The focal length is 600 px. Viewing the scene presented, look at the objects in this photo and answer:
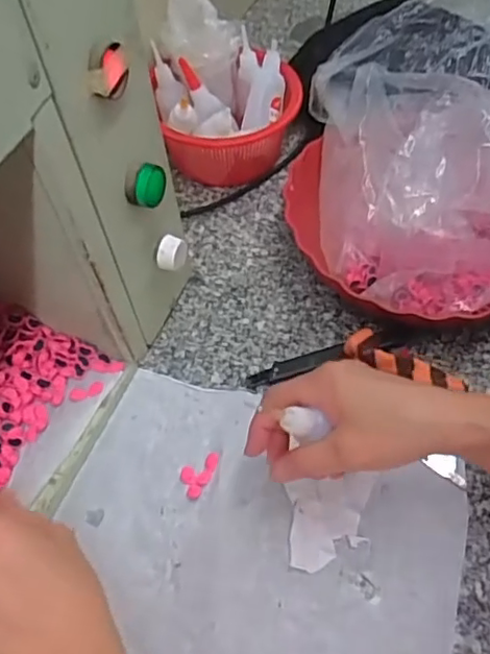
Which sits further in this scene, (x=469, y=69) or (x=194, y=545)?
(x=469, y=69)

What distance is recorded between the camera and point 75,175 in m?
0.349

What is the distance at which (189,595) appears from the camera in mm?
389

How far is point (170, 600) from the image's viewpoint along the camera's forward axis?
0.389 meters

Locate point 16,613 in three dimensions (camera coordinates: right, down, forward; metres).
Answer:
(-0.107, 0.137, 0.291)

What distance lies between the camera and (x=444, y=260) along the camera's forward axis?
46.4 centimetres

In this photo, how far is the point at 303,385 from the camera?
14.24 inches

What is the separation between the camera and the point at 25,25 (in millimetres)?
288

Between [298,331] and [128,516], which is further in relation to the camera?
[298,331]

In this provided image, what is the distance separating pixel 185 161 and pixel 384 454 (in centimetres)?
38.2

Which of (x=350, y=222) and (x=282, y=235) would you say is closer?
(x=350, y=222)

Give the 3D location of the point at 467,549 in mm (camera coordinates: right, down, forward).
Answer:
(154, 153, 392)

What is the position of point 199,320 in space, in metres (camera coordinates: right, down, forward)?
(-0.036, -0.003, 0.522)

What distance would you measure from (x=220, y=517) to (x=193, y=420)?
8.3 cm

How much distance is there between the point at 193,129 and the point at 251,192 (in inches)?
3.35

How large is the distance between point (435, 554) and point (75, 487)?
10.04 inches

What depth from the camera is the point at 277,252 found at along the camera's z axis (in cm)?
56.3

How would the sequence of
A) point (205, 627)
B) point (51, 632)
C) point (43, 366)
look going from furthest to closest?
point (43, 366) → point (205, 627) → point (51, 632)

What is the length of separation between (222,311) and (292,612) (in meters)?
0.251

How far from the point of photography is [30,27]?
29.1 cm

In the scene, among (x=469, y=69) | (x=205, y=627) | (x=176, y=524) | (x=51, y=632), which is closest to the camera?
(x=51, y=632)

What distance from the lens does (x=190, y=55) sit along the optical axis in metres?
0.583

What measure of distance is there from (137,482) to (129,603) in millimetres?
83
